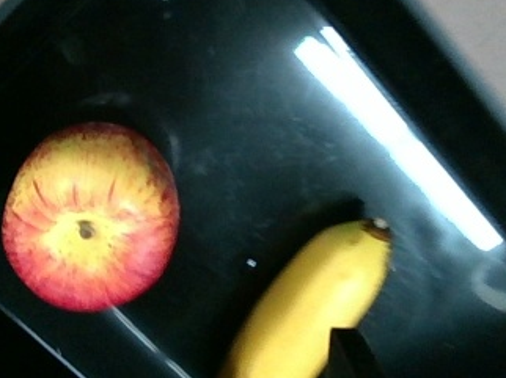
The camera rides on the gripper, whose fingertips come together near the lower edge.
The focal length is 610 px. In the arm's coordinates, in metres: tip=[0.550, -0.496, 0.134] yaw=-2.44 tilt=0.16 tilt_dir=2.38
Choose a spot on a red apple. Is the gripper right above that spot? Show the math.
Red apple: at (93, 215)
Where the gripper would land: (156, 257)
Error right in the image ~ -0.022 m
Error up in the image ~ 0.017 m
Image right, in the arm's axes = (cos(yaw), sin(yaw)) = (cos(-2.44), sin(-2.44)) = (-0.764, -0.645)
Image up, in the arm's axes = (-sin(yaw), cos(yaw)) = (0.645, -0.764)
Move = error right * image right + error up * image up = -0.022 * (-0.764, -0.645) + 0.017 * (0.645, -0.764) = (0.028, 0.001) m
Target = tip + move = (0.550, -0.496) + (0.028, 0.001) = (0.578, -0.495) m
Distance to move = sqrt(0.028**2 + 0.001**2) = 0.028 m
Lined up (within 0.02 m)? 0.028 >= 0.02, so no
